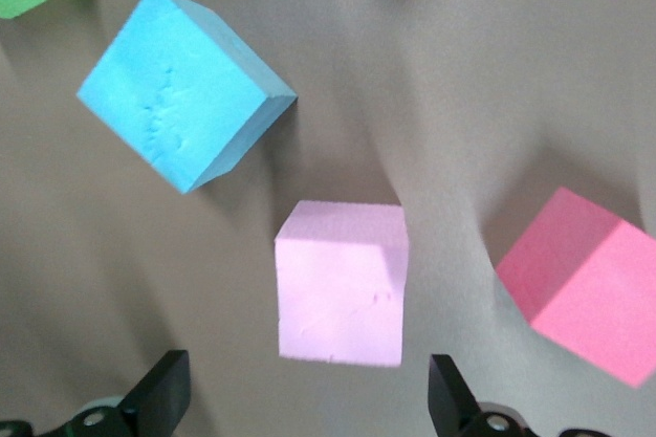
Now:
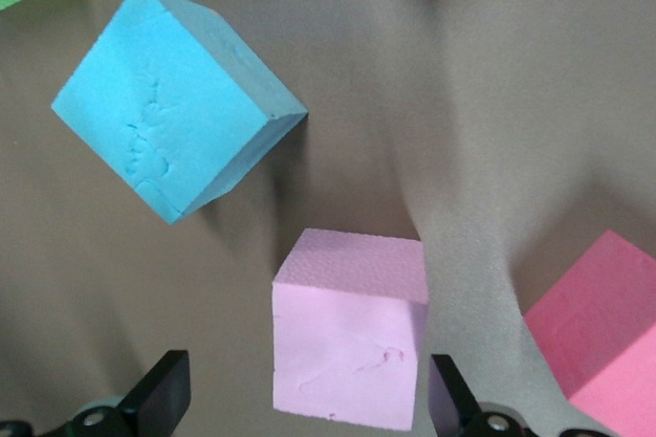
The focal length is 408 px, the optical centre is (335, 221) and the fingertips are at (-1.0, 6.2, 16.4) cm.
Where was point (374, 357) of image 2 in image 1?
[366, 301]
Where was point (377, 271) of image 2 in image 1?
[365, 228]
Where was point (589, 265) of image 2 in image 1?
[546, 217]
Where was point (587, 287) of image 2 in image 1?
[544, 235]
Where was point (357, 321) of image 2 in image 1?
[350, 269]
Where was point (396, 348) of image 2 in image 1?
[384, 290]
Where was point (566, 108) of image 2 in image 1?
[518, 82]
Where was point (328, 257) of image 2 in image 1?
[321, 219]
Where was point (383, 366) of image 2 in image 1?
[373, 308]
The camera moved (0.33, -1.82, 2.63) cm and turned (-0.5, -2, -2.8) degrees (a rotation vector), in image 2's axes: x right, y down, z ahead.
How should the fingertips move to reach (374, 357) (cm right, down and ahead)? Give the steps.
Same point in image 1: (366, 301)
Lens distortion: small
Without the rotation = (366, 301) rotated by (0.5, 2, 2.8) degrees = (376, 299)
Shift in y = 299 − 357 = -58 px
Pixels from centre = 299 − 221 = 78 px
Depth = (focal length × move down − pixels from centre × move ahead) / shift = (408 × (-1.82) − 78 × 2.63) / (-58) = (-742.56 − 205.14) / (-58) = -947.7 / (-58) = 16.3 cm
Right of the camera = (x − centre x) × depth / focal length = (374 − 335) × 16.3 / 408 = 1.6 cm
Down from the camera = (y − centre y) × depth / focal length = (357 − 221) × 16.3 / 408 = 5.4 cm
From the fingertips = (right, down, depth) − fingertips = (1.6, 5.4, 16.3) − (-1.0, 6.2, 16.4) = (2.6, -0.8, -0.1) cm
Between the fingers? maybe
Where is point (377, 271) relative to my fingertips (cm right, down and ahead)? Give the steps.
Same point in image 1: (365, 228)
Lens distortion: small
Without the rotation = (365, 228) rotated by (0.5, 2, 2.8) degrees = (379, 226)
Shift in y = 226 − 271 = -45 px
Pixels from centre = 226 − 221 = 5 px
Depth = (focal length × move down − pixels from centre × move ahead) / shift = (408 × (-1.82) − 5 × 2.63) / (-45) = (-742.56 − 13.15) / (-45) = -755.71 / (-45) = 16.8 cm
Right of the camera = (x − centre x) × depth / focal length = (377 − 335) × 16.8 / 408 = 1.7 cm
Down from the camera = (y − centre y) × depth / focal length = (271 − 221) × 16.8 / 408 = 2.1 cm
From the fingertips = (right, down, depth) − fingertips = (1.7, 2.1, 16.8) − (-1.0, 6.2, 16.4) = (2.7, -4.1, 0.4) cm
Between the fingers? no
